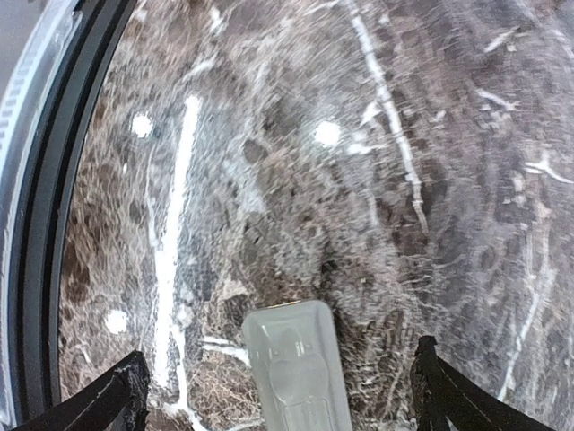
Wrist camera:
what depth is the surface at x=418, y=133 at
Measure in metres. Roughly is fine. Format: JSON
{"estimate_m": 0.19}
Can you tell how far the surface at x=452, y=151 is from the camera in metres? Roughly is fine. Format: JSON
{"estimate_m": 0.19}
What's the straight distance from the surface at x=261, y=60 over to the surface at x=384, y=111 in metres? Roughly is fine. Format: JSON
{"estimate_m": 0.09}
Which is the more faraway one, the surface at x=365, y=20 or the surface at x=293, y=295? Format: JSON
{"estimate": "surface at x=365, y=20"}
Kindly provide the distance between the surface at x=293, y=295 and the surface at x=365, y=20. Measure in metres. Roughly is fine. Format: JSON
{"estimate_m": 0.22}
